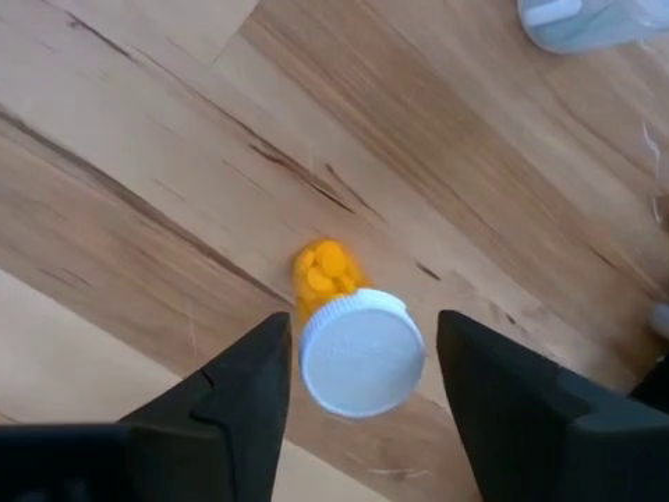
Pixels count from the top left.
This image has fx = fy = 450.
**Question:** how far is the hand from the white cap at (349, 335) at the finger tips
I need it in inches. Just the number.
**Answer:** 0.8

